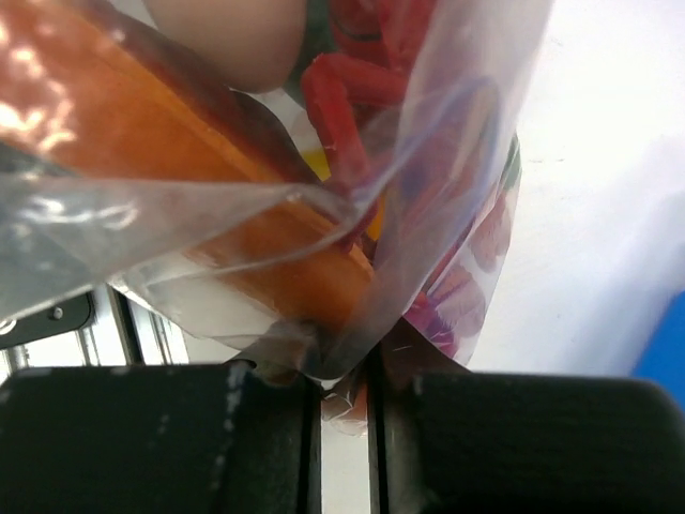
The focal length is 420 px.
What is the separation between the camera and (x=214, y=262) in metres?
0.109

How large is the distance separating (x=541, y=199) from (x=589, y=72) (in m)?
0.176

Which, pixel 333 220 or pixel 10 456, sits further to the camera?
pixel 333 220

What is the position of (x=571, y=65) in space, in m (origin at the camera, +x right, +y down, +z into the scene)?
(0.224, -0.183, 0.409)

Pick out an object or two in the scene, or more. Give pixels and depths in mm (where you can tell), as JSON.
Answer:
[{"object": "brown steak slab", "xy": [161, 123], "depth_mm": 90}, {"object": "pale egg", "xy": [230, 38]}]

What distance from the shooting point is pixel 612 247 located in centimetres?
37.3

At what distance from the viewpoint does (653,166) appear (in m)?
0.430

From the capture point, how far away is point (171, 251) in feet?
0.349

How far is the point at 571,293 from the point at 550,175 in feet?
0.345

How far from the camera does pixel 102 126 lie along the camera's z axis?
8.9 centimetres

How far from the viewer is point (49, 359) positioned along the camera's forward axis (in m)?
0.202

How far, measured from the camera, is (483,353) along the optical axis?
29.5cm

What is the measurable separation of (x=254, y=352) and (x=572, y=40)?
472 mm

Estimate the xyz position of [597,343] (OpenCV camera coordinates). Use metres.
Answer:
(0.208, 0.077, 0.338)

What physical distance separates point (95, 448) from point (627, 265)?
442 millimetres

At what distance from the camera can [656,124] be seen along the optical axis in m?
0.450

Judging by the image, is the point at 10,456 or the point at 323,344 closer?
the point at 10,456
